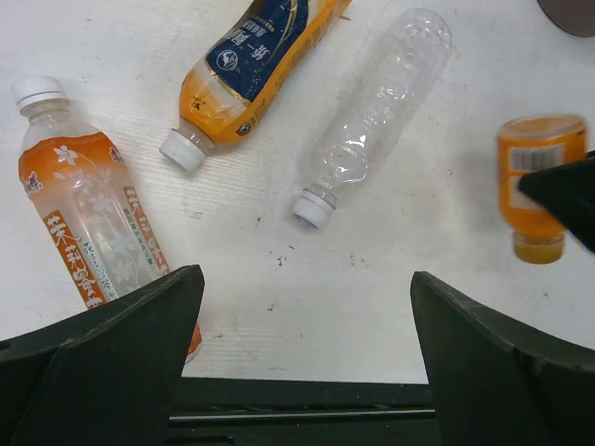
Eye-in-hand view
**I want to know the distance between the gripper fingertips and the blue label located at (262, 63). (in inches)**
8.1 inches

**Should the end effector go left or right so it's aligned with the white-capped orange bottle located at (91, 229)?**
left

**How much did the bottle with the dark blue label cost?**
Can't tell from the photo.

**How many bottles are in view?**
There are four bottles in view.

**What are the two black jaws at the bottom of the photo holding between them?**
They aren't holding anything between them.

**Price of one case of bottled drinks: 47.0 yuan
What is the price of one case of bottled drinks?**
47.0 yuan

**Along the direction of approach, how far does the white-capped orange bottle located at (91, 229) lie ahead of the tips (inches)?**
3.1 inches

